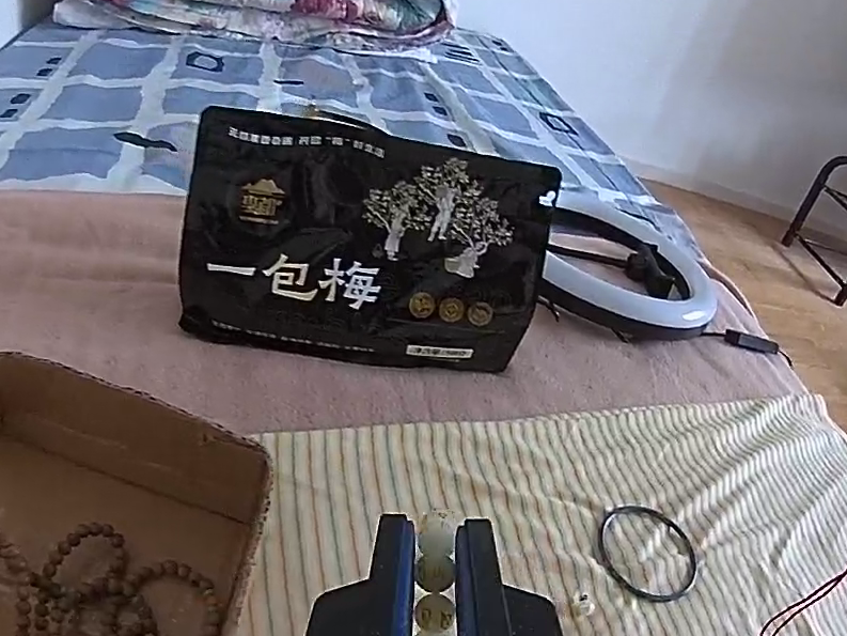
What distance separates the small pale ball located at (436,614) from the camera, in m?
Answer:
0.120 m
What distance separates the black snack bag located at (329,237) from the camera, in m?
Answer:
0.408 m
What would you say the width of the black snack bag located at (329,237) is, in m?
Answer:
0.151 m
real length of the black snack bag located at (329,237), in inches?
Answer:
9.1 in
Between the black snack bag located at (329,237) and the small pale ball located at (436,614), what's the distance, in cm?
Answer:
32.2 cm
